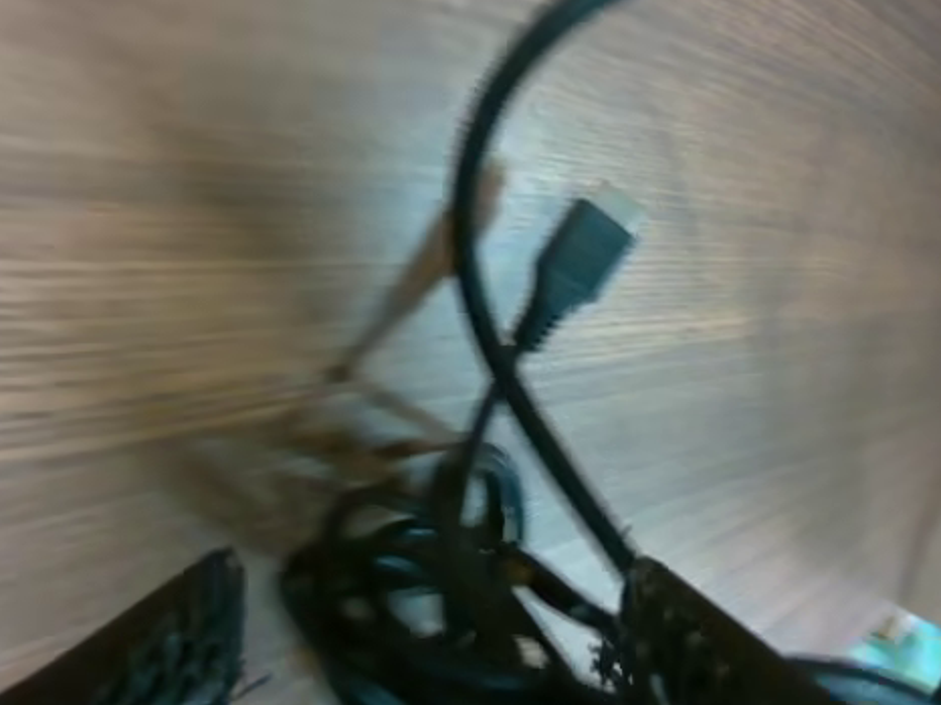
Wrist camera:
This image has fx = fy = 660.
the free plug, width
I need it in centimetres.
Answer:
2.0 cm
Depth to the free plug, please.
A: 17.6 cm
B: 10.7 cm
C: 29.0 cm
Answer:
A
